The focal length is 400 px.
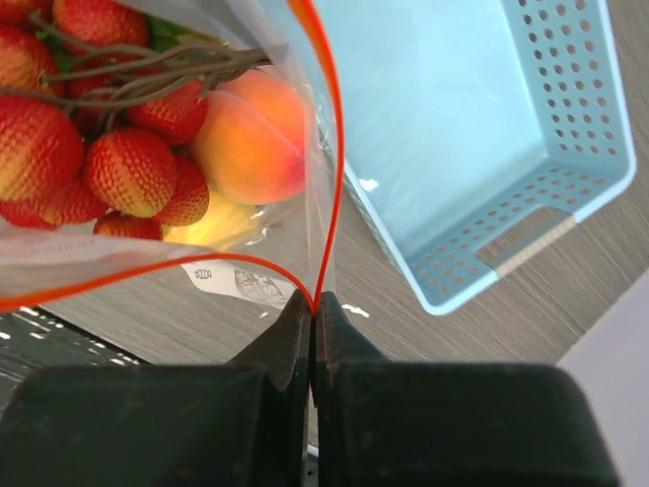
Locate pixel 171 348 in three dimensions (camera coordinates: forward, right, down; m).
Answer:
(0.360, -0.134, 0.091)

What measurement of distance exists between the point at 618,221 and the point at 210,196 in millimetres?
461

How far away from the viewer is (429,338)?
0.433 metres

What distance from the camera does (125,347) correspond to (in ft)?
1.144

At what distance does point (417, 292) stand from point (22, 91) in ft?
0.850

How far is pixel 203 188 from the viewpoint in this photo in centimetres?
19.6

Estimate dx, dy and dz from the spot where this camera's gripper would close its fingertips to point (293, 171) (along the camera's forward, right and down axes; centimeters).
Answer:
(5.5, -1.1, -5.7)

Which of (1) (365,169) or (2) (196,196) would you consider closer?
(2) (196,196)

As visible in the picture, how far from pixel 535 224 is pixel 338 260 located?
7.09 inches

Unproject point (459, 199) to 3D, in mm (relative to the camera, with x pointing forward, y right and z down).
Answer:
(381, 135, -47)

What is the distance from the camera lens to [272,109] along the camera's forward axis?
191 mm

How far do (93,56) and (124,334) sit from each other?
0.254 m

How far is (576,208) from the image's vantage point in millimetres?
325

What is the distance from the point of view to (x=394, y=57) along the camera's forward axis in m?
0.321

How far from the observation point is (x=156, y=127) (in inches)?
6.68

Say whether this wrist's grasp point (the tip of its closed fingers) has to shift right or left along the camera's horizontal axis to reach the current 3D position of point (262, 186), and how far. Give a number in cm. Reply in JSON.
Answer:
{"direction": "left", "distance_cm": 2.7}

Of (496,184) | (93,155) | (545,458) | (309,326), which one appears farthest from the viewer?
(496,184)

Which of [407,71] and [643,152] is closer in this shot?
[407,71]

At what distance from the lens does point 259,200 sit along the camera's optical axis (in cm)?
21.4

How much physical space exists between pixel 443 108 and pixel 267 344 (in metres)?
0.317

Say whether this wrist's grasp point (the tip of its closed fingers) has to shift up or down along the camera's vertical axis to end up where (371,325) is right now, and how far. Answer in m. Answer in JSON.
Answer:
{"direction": "down", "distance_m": 0.061}

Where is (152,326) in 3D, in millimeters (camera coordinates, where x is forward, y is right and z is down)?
(349, -146, 69)

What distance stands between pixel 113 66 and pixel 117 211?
61 millimetres

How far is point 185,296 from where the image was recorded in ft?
1.139

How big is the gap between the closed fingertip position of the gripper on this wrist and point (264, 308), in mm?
229

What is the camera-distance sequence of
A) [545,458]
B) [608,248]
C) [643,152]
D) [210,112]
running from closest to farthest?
[545,458], [210,112], [643,152], [608,248]

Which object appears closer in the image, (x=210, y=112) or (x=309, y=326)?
(x=309, y=326)
